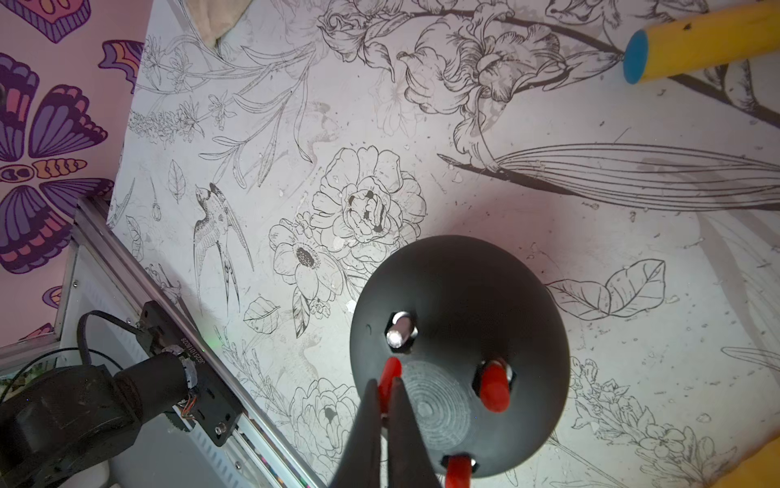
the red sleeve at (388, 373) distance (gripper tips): 0.7 cm
